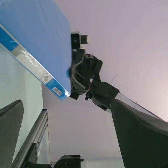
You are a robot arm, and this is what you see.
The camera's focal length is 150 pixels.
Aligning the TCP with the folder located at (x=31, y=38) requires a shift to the left.
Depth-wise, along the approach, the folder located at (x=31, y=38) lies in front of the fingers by 90 millimeters.
